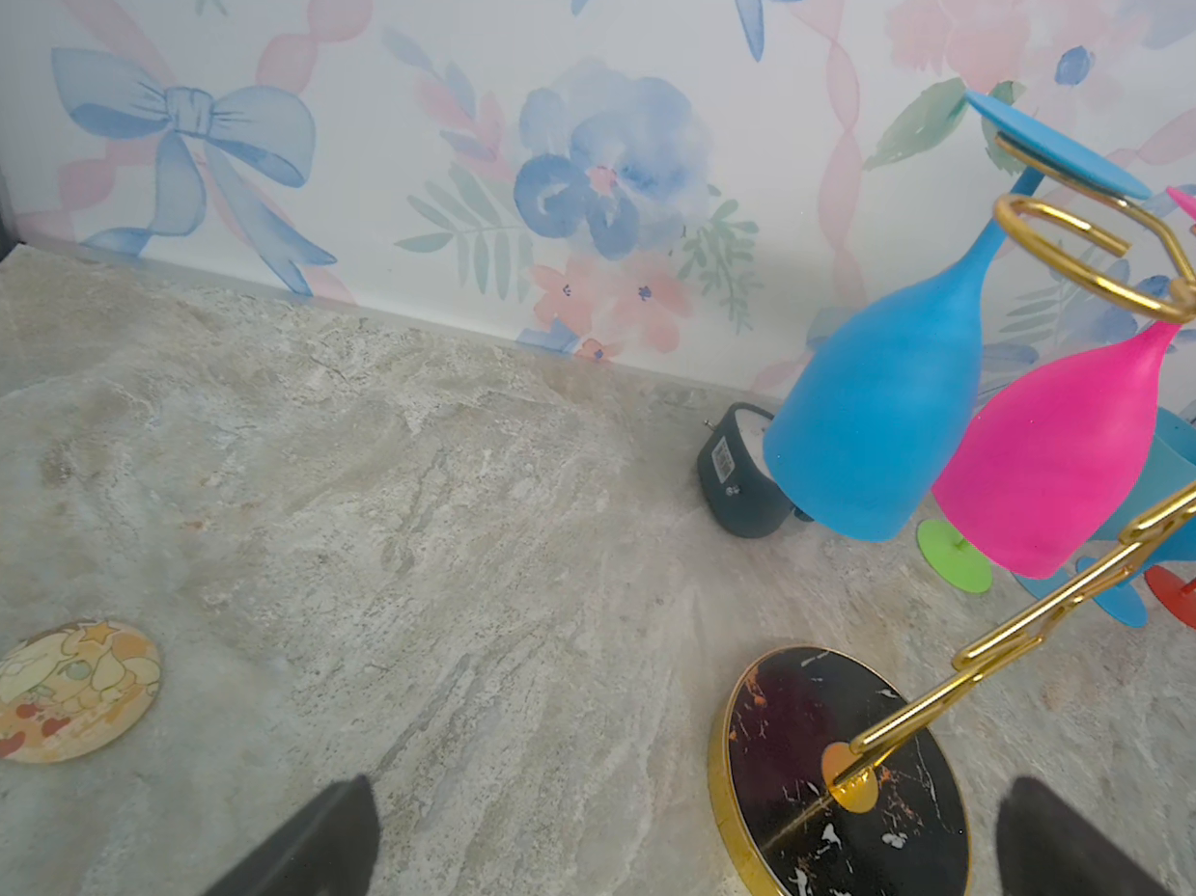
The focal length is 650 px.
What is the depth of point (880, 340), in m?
0.28
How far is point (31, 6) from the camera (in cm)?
37.6
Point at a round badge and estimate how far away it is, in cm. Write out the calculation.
Location: (66, 694)
Opposite edges: (45, 632), (88, 751)
Size in the image = sqrt((88 - 45)**2 + (751 - 632)**2) = 127 px
True size ~ 5.4 cm
Distance = focal length * true size / size in the image = 650 * 5.4 / 127 = 27.6 cm
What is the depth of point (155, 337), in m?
0.41
